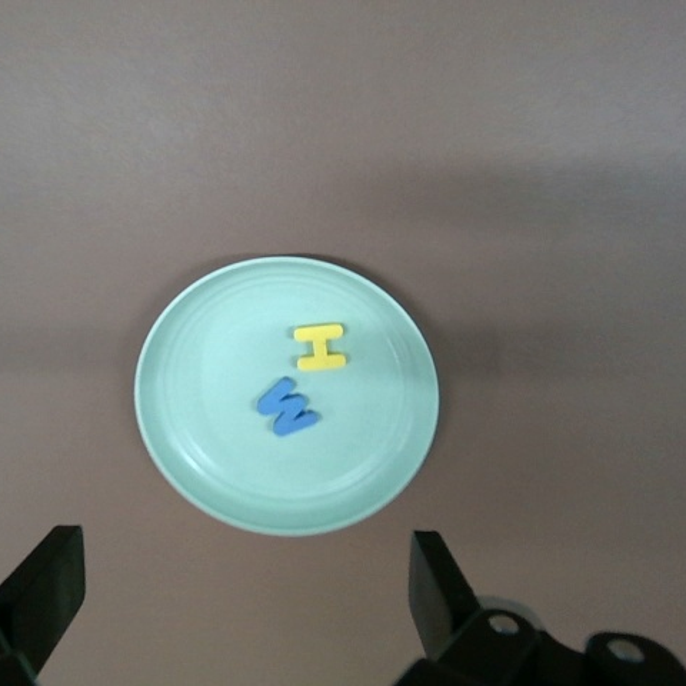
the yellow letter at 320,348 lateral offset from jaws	right by 3.5 cm
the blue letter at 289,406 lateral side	right
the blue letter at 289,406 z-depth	38.2 cm
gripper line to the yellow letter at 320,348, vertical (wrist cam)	up by 4.5 cm
